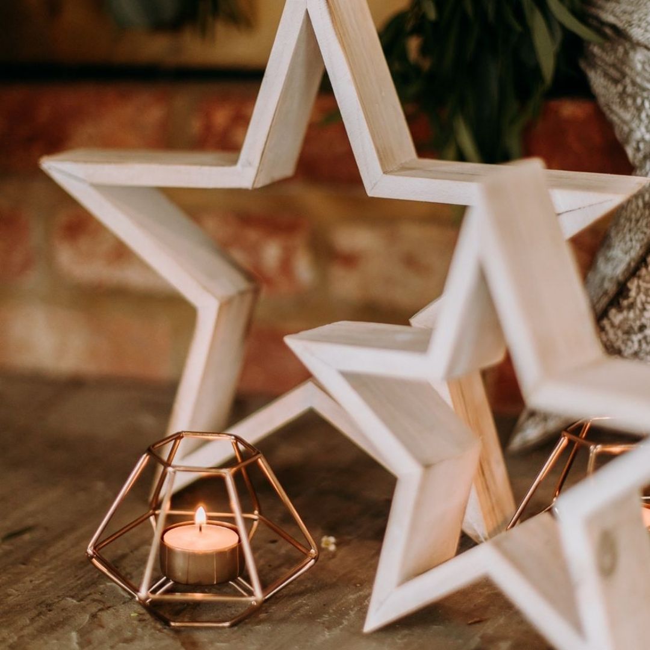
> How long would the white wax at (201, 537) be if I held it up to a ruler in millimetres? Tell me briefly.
Roughly 37mm.
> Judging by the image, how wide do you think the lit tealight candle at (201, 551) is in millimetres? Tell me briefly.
That'd be about 39mm.
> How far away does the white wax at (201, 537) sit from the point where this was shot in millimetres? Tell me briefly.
Its depth is about 655mm.
